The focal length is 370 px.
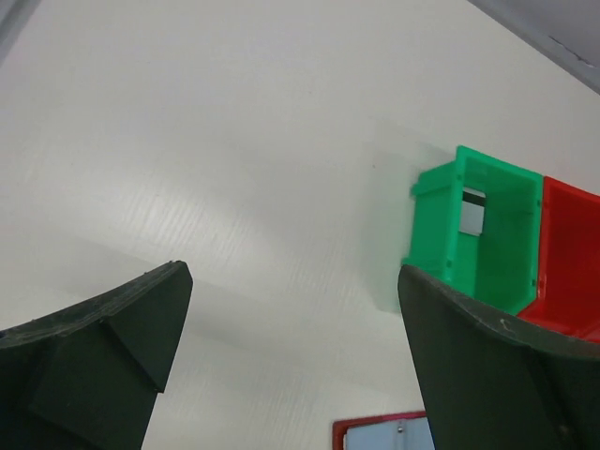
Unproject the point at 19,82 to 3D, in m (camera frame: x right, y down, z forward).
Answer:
(-0.253, -0.130, 0.323)

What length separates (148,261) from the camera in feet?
1.114

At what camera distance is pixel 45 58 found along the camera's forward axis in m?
0.331

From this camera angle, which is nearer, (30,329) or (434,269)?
(30,329)

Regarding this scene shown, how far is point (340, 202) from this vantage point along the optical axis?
411 millimetres

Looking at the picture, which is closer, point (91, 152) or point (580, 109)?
point (91, 152)

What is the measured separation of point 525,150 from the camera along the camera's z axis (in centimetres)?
51.5

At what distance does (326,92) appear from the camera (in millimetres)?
421

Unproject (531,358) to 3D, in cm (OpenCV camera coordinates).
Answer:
(3.8, 2.2, 6.1)

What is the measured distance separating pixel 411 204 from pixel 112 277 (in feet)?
1.083

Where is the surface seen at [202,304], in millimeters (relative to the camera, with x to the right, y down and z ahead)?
(-98, 72, 351)

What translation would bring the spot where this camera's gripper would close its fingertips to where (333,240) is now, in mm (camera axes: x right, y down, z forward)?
(36, -3, 253)

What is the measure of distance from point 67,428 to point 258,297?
29.5 cm

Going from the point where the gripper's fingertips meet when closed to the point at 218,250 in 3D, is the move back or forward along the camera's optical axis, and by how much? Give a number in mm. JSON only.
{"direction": "forward", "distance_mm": 212}

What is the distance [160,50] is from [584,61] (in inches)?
25.02

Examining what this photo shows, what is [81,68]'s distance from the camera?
34.0cm

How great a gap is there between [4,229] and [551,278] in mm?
622

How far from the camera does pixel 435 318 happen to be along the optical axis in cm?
10.5

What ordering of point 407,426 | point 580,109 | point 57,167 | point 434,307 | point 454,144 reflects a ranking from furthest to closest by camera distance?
point 580,109 → point 454,144 → point 407,426 → point 57,167 → point 434,307

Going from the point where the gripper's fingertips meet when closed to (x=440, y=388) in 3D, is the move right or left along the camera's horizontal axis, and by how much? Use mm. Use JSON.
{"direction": "right", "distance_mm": 43}

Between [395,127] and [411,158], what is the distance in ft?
0.139

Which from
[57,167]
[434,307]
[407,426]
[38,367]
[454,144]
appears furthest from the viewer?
[454,144]

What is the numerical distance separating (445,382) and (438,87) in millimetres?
462

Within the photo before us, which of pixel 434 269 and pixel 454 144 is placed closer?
pixel 434 269

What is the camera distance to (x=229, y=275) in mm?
362

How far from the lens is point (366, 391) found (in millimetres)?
396

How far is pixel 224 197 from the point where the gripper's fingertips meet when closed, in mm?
237
